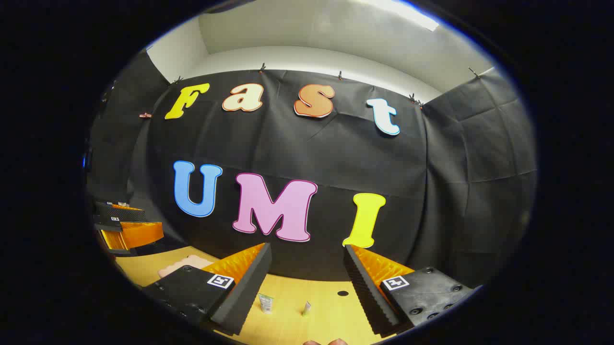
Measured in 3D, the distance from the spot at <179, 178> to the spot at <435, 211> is 1376 millimetres.
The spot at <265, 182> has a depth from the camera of 638 millimetres.
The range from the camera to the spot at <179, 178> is 605 millimetres.
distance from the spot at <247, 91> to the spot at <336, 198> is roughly 805 millimetres
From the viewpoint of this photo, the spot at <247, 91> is 695 millimetres away.
